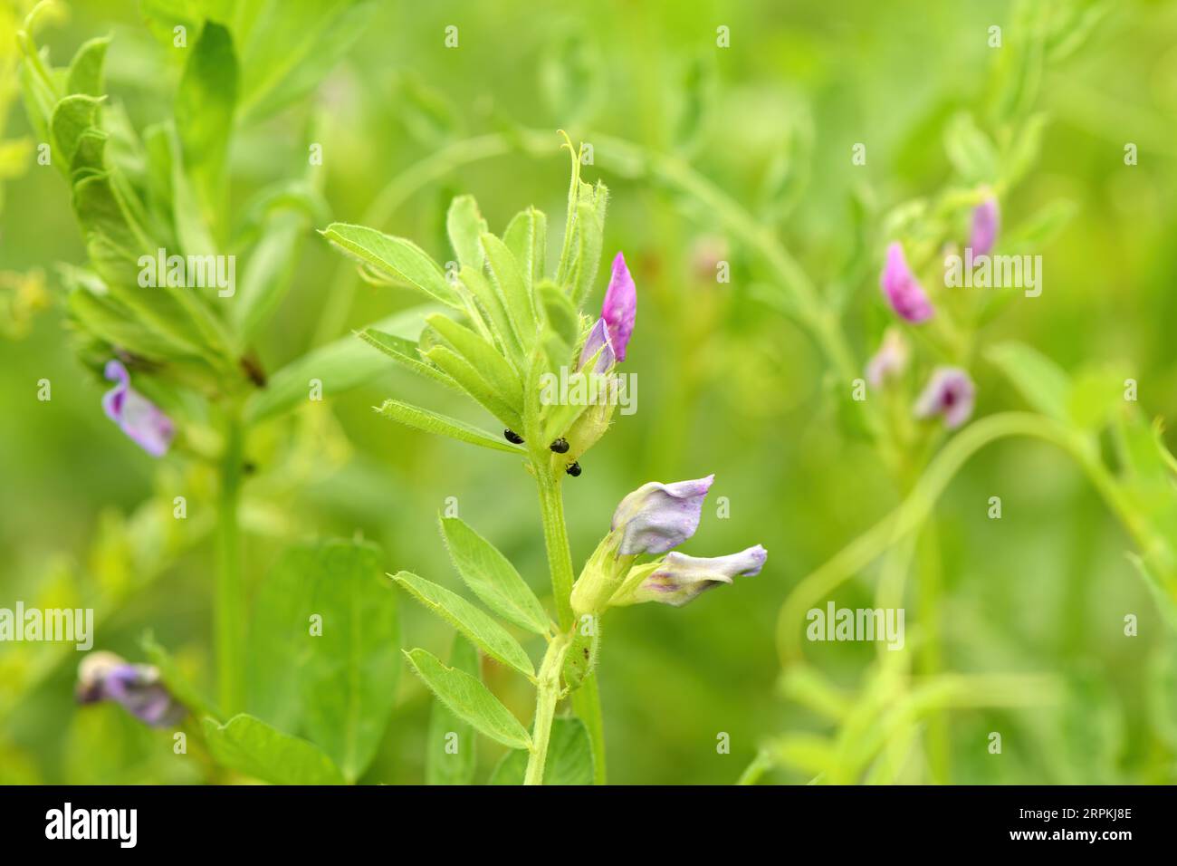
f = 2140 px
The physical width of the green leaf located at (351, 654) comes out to 1.2 centimeters.
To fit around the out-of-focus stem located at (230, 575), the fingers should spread 0.3 centimeters.
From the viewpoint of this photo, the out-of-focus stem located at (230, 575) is 29.1 centimeters away.
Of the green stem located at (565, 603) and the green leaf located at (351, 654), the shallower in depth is the green stem.
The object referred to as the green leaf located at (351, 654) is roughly 3.0 centimeters long.
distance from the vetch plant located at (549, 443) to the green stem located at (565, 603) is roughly 1.8 centimeters
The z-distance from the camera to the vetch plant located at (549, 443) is 23.3 centimeters.
